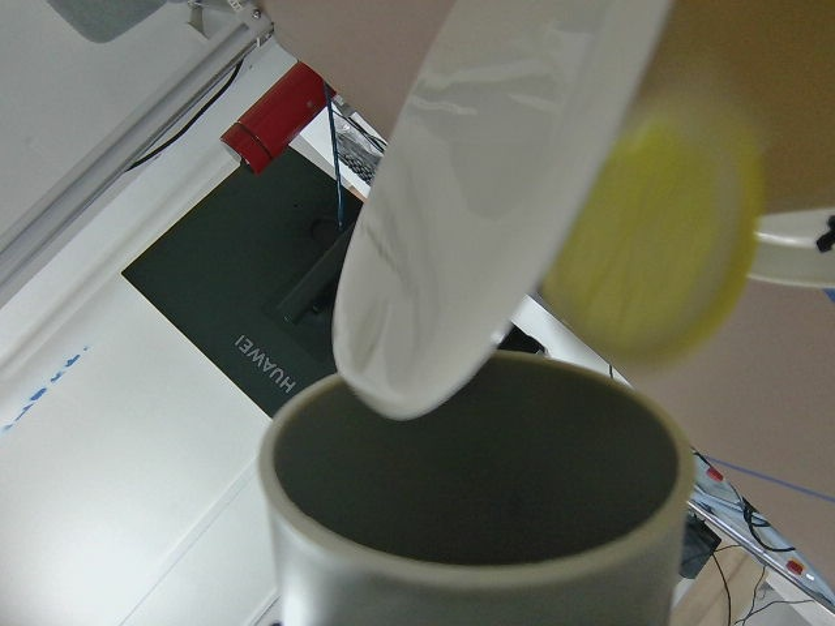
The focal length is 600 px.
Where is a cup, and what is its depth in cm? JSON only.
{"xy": [526, 502], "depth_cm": 15.7}
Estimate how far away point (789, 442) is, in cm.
60.2
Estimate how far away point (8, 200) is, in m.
0.660
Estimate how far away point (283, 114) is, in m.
0.768
